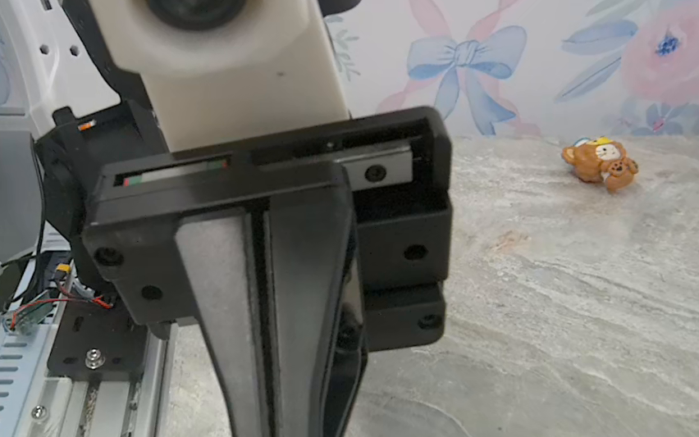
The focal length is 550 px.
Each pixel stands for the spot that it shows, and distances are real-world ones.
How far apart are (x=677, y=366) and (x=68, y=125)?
478 mm

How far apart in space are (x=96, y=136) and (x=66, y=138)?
0.060ft

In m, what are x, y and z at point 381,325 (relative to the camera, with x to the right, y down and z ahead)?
(0.009, 0.033, 0.177)

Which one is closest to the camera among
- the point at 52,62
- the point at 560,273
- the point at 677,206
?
the point at 52,62

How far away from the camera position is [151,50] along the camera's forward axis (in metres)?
0.10

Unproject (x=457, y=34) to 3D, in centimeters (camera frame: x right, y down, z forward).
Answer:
(12.3, -20.4, 72.1)

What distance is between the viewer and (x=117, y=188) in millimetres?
147

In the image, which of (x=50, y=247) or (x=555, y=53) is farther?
(x=555, y=53)

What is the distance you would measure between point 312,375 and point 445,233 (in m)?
0.07

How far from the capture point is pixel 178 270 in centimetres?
15.5

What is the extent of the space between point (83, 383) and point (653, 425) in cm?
41.0

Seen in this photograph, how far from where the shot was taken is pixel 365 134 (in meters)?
0.16

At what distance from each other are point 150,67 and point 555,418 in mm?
388

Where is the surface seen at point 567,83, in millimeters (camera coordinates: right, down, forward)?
(273, -158, 784)

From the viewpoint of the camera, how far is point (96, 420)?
0.35 m

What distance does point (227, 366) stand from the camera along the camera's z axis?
0.391ft

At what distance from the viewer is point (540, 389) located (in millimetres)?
424

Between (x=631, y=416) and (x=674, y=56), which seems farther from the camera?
(x=674, y=56)

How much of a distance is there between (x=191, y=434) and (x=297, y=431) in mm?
273

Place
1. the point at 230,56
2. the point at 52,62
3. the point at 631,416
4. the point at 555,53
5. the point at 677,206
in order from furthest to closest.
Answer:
the point at 555,53, the point at 677,206, the point at 631,416, the point at 52,62, the point at 230,56

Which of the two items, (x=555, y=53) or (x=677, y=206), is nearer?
(x=677, y=206)

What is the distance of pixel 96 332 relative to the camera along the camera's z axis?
39.7 cm

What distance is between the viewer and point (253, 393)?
0.381 feet
